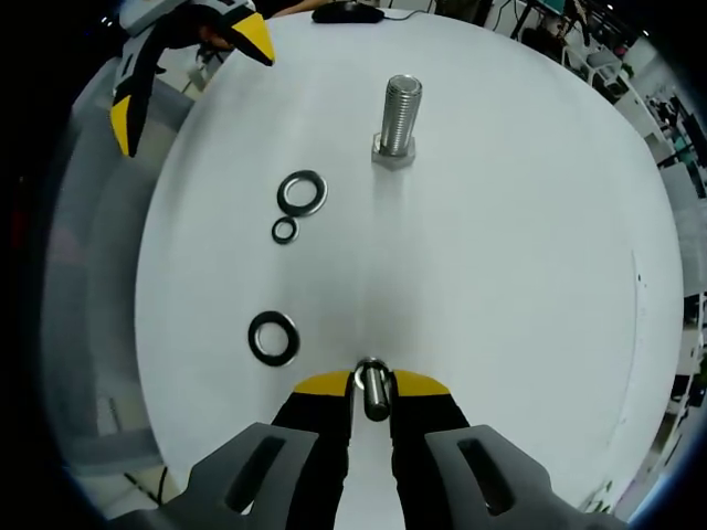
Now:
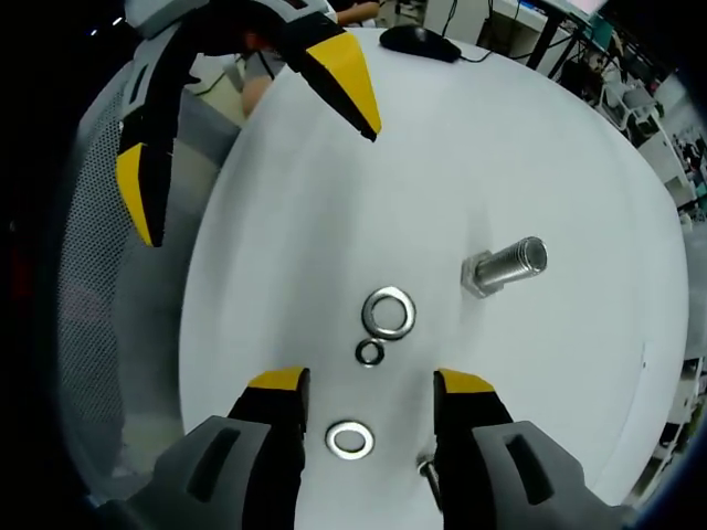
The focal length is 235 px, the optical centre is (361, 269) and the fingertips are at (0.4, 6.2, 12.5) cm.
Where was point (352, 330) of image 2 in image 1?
[270, 215]
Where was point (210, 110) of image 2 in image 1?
[175, 92]
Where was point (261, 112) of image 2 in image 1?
[214, 84]
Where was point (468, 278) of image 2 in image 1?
[377, 153]
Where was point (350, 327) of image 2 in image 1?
[268, 211]
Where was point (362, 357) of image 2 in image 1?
[276, 235]
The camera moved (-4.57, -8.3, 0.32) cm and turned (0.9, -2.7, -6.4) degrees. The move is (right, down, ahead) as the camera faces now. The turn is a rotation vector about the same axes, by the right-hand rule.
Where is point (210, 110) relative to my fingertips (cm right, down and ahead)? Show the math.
Match in image 1: (175, 92)
Lens distortion: too large to triangulate
Depth by eye ≈ 15.1 cm
Right of the camera ≈ -14.6 cm
Down from the camera ≈ -15.3 cm
Offset = (right, down, depth) − fingertips = (-14.6, -15.3, 15.1) − (0.4, 6.2, 12.5) = (-15.0, -21.5, 2.6) cm
Would closing now pinch that exact spot? no
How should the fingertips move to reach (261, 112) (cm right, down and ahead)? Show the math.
Match in image 1: (214, 84)
Lens distortion: too large to triangulate
Depth by eye ≈ 19.3 cm
Right of the camera ≈ -10.8 cm
Down from the camera ≈ -17.0 cm
Offset = (right, down, depth) − fingertips = (-10.8, -17.0, 19.3) − (0.4, 6.2, 12.5) = (-11.2, -23.2, 6.8) cm
Would closing now pinch that exact spot? no
